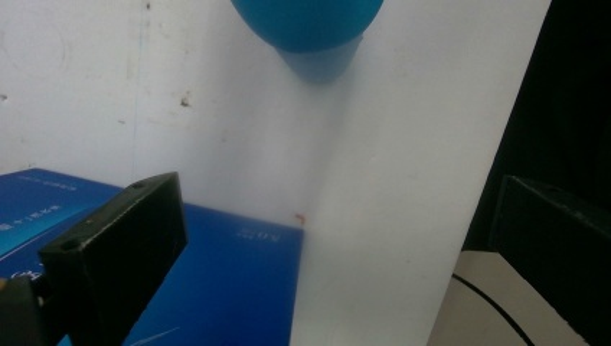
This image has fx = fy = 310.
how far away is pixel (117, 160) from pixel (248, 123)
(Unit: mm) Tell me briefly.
About 121 millimetres apart.
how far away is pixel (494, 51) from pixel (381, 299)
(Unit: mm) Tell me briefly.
About 228 millimetres apart.
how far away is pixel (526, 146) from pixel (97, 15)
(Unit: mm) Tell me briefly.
About 434 millimetres apart.
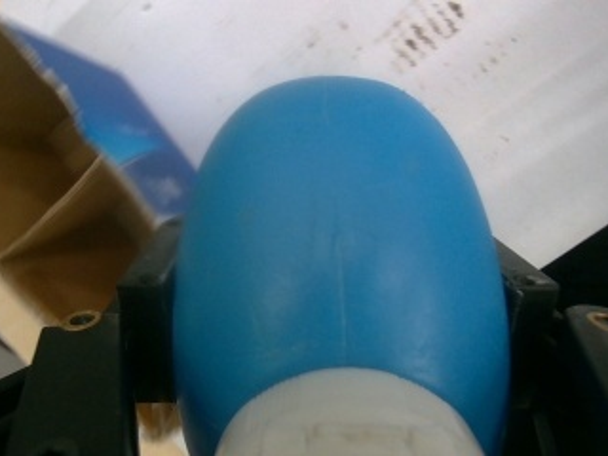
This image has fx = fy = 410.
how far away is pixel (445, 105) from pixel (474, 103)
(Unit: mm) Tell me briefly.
About 25 millimetres apart.
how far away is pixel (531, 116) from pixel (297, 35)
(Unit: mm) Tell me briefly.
About 218 millimetres apart.
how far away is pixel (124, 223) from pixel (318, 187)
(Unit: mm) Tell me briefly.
About 359 millimetres apart.
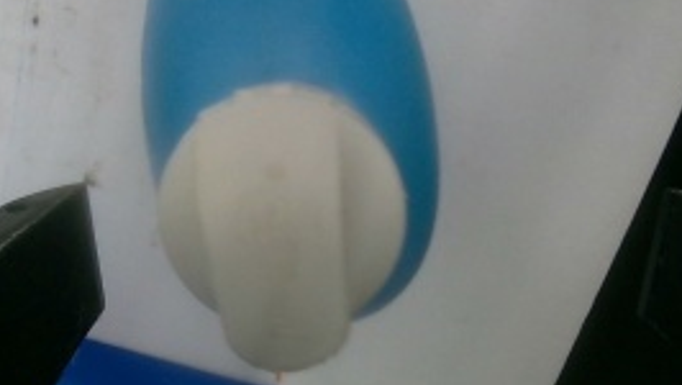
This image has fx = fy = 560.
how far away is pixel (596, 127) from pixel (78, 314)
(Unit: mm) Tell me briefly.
About 242 millimetres apart.
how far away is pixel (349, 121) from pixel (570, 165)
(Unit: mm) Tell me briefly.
About 221 millimetres apart.
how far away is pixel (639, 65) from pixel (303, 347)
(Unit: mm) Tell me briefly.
About 244 millimetres apart.
